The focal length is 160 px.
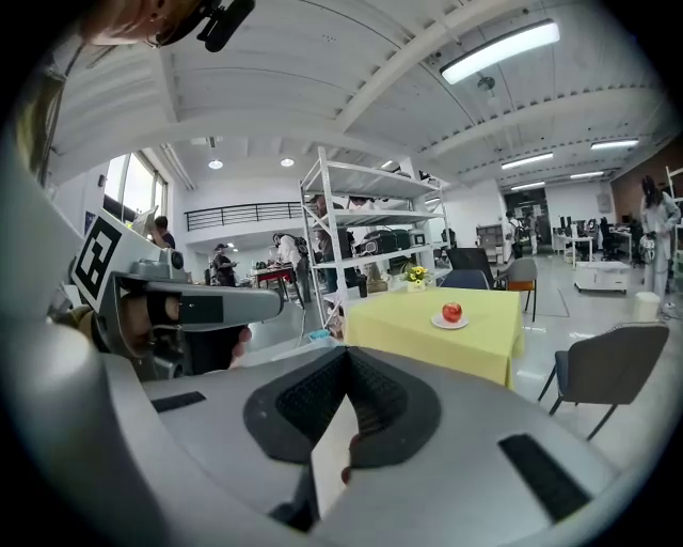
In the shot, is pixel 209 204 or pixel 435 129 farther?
pixel 209 204

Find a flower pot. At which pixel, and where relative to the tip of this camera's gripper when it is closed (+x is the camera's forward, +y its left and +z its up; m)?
(415, 275), offset (0.915, -0.467, 0.010)

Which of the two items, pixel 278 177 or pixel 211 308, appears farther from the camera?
pixel 278 177

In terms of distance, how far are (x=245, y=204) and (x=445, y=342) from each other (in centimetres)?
780.6

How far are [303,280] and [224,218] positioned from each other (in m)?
5.64

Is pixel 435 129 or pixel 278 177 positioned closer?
pixel 435 129

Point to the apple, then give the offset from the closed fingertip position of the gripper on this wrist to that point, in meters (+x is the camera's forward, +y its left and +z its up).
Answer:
(451, 313), offset (0.442, -0.417, -0.122)

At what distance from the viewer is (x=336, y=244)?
1231 millimetres

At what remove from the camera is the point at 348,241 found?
2.11 m

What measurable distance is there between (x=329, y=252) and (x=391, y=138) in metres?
2.29

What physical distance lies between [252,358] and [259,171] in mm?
7235

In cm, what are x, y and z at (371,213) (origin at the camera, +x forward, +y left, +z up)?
(141.9, -23.3, 50.8)

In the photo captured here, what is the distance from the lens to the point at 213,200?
533.9 centimetres

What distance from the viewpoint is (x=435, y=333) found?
1.732 ft

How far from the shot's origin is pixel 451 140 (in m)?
2.14

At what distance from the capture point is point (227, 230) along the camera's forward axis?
19.059 feet

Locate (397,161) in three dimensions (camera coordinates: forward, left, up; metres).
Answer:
(2.707, -0.987, 2.064)

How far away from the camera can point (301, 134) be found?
5.268 ft

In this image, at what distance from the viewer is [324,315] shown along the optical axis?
1827 mm
